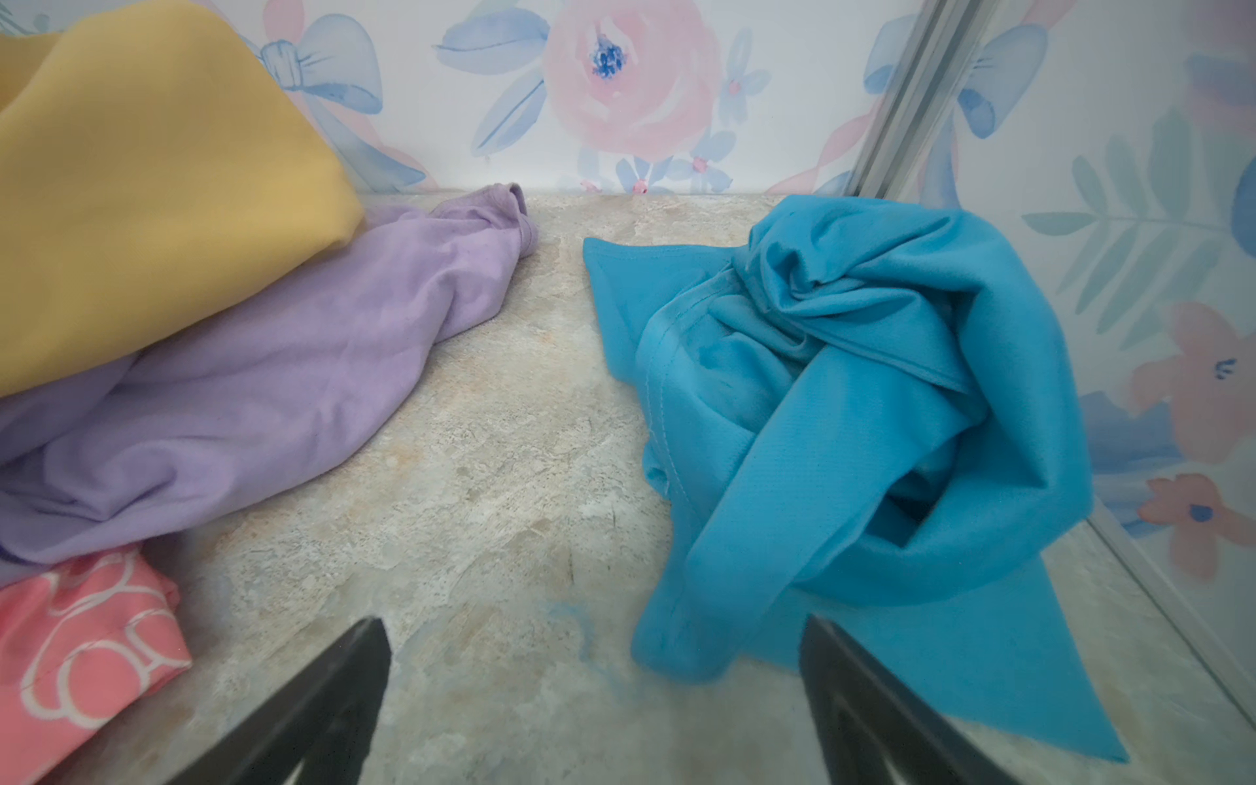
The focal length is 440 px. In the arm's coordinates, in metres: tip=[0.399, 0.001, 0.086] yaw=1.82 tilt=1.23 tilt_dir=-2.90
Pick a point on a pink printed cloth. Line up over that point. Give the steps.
Pink printed cloth: pixel (93, 647)
Where the gripper would land: (583, 716)
Error right in the picture ≈ -0.150 m
Error up in the picture ≈ 0.011 m
Picture right, in the arm's axes = (cos(yaw), sin(yaw)) = (cos(1.82), sin(1.82)) = (-0.247, 0.969)
Picture up, in the arm's axes = (-sin(yaw), cos(yaw)) = (-0.969, -0.247)
Move = error right × picture right + error up × picture up = -0.150 × (-0.247, 0.969) + 0.011 × (-0.969, -0.247) = (0.026, -0.148) m
New position = tip + move = (0.399, 0.001) + (0.026, -0.148) = (0.425, -0.147) m
Length of the move = √(0.026² + (-0.148)²) = 0.150 m
Lined up to begin with (within 0.02 m)? 0.150 ≥ 0.02, so no
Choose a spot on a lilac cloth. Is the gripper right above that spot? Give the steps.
Lilac cloth: pixel (167, 437)
Where the gripper would land: (583, 716)
Error right in the picture ≈ -0.164 m
Error up in the picture ≈ 0.079 m
Picture right, in the arm's axes = (cos(yaw), sin(yaw)) = (cos(1.82), sin(1.82)) = (-0.247, 0.969)
Picture up, in the arm's axes = (-sin(yaw), cos(yaw)) = (-0.969, -0.247)
Move = error right × picture right + error up × picture up = -0.164 × (-0.247, 0.969) + 0.079 × (-0.969, -0.247) = (-0.036, -0.178) m
New position = tip + move = (0.399, 0.001) + (-0.036, -0.178) = (0.363, -0.177) m
Length of the move = √((-0.036)² + (-0.178)²) = 0.182 m
Lined up (within 0.02 m)? 0.182 ≥ 0.02, so no
